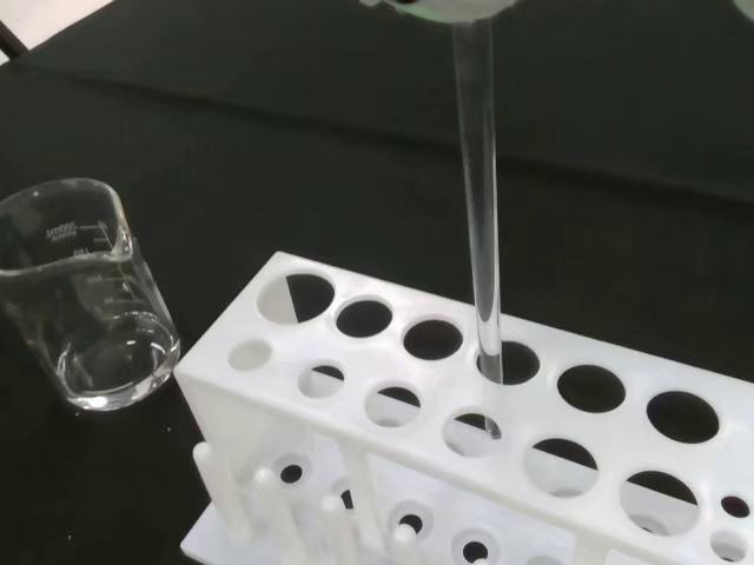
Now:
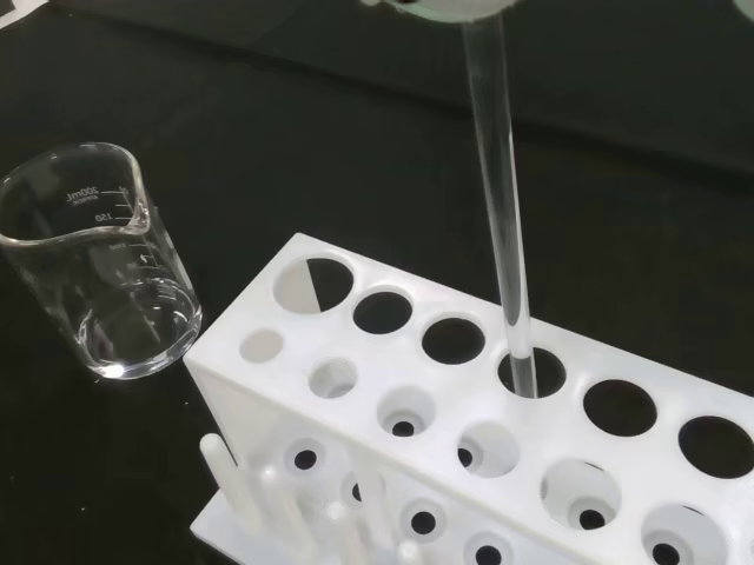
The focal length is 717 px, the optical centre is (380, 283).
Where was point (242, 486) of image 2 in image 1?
[233, 498]
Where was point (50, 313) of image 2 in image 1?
[31, 345]
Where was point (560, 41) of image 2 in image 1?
[507, 81]
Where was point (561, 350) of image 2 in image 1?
[533, 341]
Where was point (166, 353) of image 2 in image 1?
[145, 383]
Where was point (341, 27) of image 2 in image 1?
[300, 75]
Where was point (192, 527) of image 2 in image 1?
[182, 545]
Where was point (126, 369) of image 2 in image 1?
[107, 399]
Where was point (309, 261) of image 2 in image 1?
[288, 278]
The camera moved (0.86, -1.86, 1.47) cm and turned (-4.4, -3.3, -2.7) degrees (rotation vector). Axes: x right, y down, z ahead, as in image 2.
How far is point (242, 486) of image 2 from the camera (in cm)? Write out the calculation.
In image 1: (233, 498)
Lens distortion: small
Without the rotation = (233, 498) rotated by (4.4, 3.3, 2.7) degrees = (270, 431)
Disparity in y = 431 - 486 = -55 px
Pixels from centre = 431 - 283 = 148 px
Depth = (focal length * move down - pixels from centre * move ahead) / disparity = (717 * (-1.86) - 148 * 1.47) / (-55) = (-1333.62 - 217.56) / (-55) = -1551.18 / (-55) = 28.2 cm
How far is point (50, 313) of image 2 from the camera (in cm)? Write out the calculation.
In image 1: (31, 345)
Lens distortion: small
Without the rotation = (31, 345) rotated by (4.4, 3.3, 2.7) degrees = (80, 274)
Disparity in y = 274 - 313 = -39 px
Pixels from centre = 274 - 283 = -9 px
Depth = (focal length * move down - pixels from centre * move ahead) / disparity = (717 * (-1.86) - (-9) * 1.47) / (-39) = (-1333.62 - (-13.23)) / (-39) = -1320.39 / (-39) = 33.9 cm
